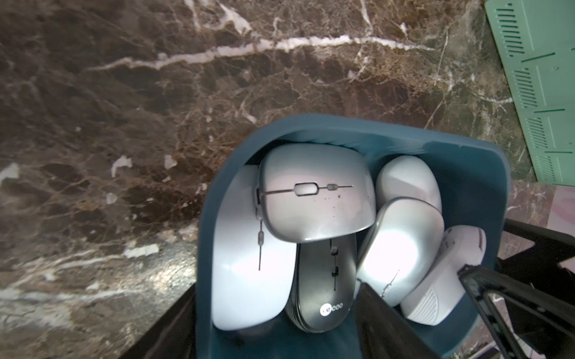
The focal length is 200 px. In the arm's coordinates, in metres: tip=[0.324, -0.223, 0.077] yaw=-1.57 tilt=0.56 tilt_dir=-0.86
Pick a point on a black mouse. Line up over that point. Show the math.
Black mouse: at (320, 301)
Where the gripper would land: (265, 270)
Gap right in the image ≈ 0.040 m
Gap up in the image ≈ -0.032 m
Image right, in the arm's axes = (cos(yaw), sin(yaw)) = (cos(-1.57), sin(-1.57)) = (0.001, -1.000)
Image up, in the arm's axes = (-sin(yaw), cos(yaw)) = (1.000, 0.001)
Move = gap right × image right + gap up × image up = 0.040 × (0.001, -1.000) + (-0.032) × (1.000, 0.001) = (-0.032, -0.040) m
Goal = tip + move = (0.324, -0.223) + (-0.032, -0.040) = (0.292, -0.263) m
Distance to move = √((-0.032)² + (-0.040)²) = 0.051 m
Lined up before the move (within 0.02 m)? 0.051 ≥ 0.02, so no
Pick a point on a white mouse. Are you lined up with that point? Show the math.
White mouse: at (252, 274)
Where the gripper would land: (265, 270)
Gap right in the image ≈ -0.007 m
Gap up in the image ≈ -0.001 m
Image right, in the arm's axes = (cos(yaw), sin(yaw)) = (cos(-1.57), sin(-1.57)) = (0.001, -1.000)
Image up, in the arm's axes = (-sin(yaw), cos(yaw)) = (1.000, 0.001)
Move = gap right × image right + gap up × image up = -0.007 × (0.001, -1.000) + (-0.001) × (1.000, 0.001) = (-0.001, 0.007) m
Goal = tip + move = (0.324, -0.223) + (-0.001, 0.007) = (0.323, -0.216) m
Distance to move = √((-0.001)² + 0.007²) = 0.007 m
Lined up (within 0.02 m)? 0.007 < 0.02, so yes
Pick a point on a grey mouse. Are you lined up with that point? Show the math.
Grey mouse: at (316, 192)
Where the gripper would land: (265, 270)
Gap right in the image ≈ 0.028 m
Gap up in the image ≈ 0.040 m
Image right, in the arm's axes = (cos(yaw), sin(yaw)) = (cos(-1.57), sin(-1.57)) = (0.001, -1.000)
Image up, in the arm's axes = (-sin(yaw), cos(yaw)) = (1.000, 0.001)
Move = gap right × image right + gap up × image up = 0.028 × (0.001, -1.000) + 0.040 × (1.000, 0.001) = (0.040, -0.028) m
Goal = tip + move = (0.324, -0.223) + (0.040, -0.028) = (0.364, -0.251) m
Distance to move = √(0.040² + (-0.028)²) = 0.049 m
Lined up (within 0.02 m)? 0.049 ≥ 0.02, so no
